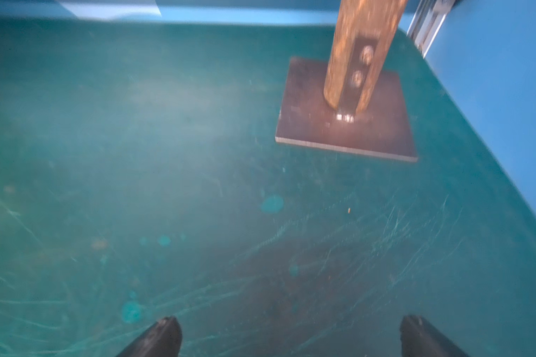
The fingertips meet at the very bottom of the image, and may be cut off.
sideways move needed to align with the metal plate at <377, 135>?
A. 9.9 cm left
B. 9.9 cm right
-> B
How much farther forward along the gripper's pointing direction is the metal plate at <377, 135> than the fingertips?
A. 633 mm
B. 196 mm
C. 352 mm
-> B
